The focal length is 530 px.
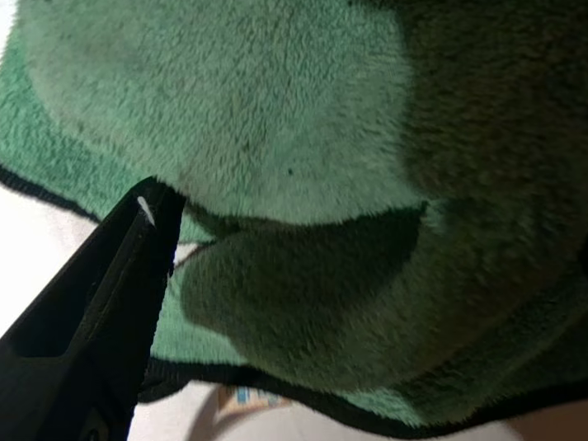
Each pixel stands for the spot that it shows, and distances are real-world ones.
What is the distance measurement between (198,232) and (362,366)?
0.053 m

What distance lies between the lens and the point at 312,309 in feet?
0.388

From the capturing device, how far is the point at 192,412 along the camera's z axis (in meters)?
0.209

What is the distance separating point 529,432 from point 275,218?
156 mm

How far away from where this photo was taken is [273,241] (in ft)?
0.401

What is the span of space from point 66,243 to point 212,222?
0.073m

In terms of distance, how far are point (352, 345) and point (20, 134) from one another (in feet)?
0.318

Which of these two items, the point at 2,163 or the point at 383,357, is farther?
the point at 2,163

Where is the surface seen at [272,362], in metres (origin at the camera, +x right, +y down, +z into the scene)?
(-0.005, 0.033, 0.126)

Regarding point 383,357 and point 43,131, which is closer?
point 383,357

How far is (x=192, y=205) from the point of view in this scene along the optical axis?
0.423ft

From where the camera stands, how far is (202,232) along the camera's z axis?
0.136 meters

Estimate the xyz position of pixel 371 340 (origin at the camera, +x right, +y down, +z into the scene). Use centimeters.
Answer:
(1.6, 2.5, 11.1)

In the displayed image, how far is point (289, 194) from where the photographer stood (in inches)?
4.38

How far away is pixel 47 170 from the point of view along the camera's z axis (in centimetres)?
14.1

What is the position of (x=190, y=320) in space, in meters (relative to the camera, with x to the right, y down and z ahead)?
(-0.026, 0.026, 0.138)

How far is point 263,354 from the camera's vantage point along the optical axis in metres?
0.126

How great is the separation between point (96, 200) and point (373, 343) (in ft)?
0.266

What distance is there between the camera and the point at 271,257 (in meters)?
0.122
